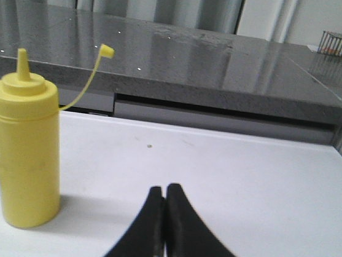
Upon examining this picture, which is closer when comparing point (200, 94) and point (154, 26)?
point (200, 94)

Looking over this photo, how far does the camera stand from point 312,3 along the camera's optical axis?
1056 mm

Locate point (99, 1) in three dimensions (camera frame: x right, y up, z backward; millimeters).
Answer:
(-254, 452, -1077)

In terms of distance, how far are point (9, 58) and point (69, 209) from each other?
330mm

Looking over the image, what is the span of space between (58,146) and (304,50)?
0.966 m

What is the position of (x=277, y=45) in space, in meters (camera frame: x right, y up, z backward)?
(0.367, 0.287, -1.053)

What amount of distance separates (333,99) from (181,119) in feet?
1.018

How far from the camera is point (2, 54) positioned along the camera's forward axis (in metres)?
0.556

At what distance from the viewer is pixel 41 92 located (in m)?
0.291

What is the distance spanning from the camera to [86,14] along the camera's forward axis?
1.032 meters

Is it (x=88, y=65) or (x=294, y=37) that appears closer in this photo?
(x=88, y=65)

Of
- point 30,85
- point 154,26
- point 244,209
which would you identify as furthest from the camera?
point 154,26

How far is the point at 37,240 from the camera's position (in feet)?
1.094

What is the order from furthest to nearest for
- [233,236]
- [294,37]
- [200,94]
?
[294,37]
[200,94]
[233,236]

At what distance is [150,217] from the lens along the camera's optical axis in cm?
8.7

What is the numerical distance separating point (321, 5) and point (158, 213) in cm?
119.0

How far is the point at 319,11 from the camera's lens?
42.11 inches

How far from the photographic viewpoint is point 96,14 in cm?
105.9

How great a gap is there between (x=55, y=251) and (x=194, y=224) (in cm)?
29.3

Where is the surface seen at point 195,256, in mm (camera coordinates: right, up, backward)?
(6, -29, -70)

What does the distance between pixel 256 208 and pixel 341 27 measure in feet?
3.109

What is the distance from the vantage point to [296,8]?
1.063 metres
